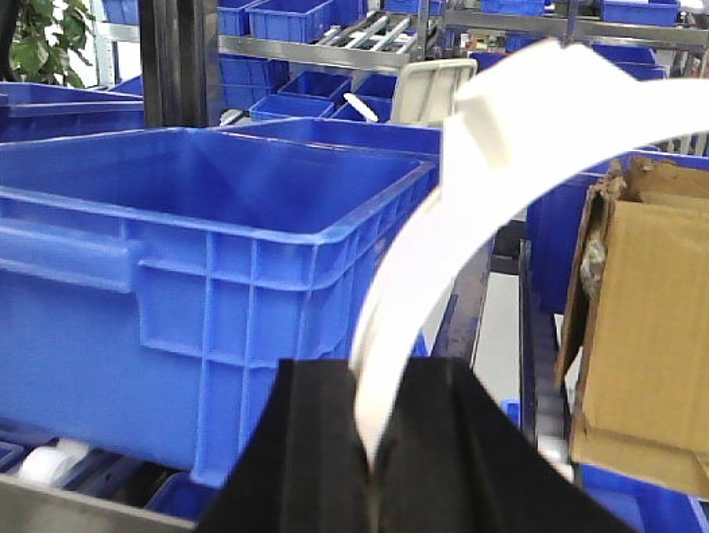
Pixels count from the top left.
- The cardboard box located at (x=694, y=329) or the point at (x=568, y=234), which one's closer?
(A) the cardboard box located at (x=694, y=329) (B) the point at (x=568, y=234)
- (A) the cardboard box located at (x=694, y=329)
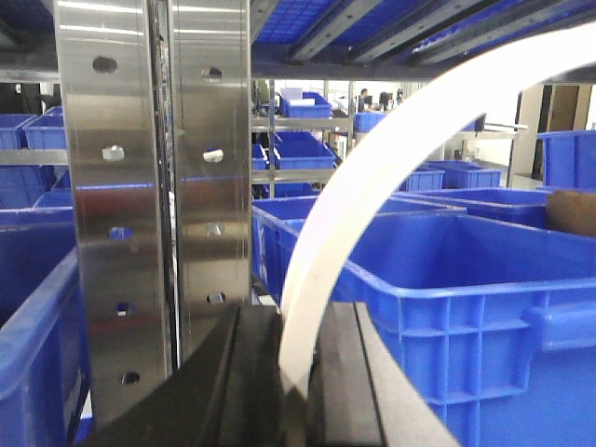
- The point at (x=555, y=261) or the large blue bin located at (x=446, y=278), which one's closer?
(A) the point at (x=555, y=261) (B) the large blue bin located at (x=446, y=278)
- (A) the point at (x=555, y=261)
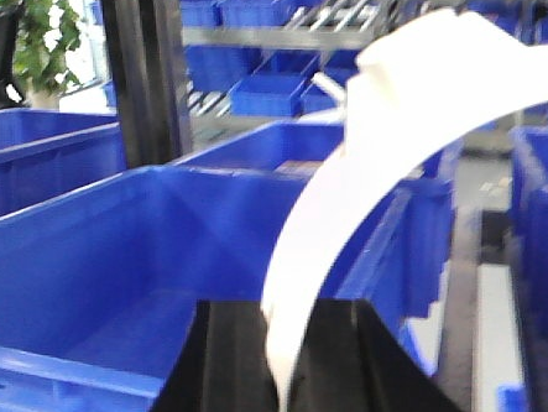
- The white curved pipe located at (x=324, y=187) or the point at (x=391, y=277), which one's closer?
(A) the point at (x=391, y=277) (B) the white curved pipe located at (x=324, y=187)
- (B) the white curved pipe located at (x=324, y=187)
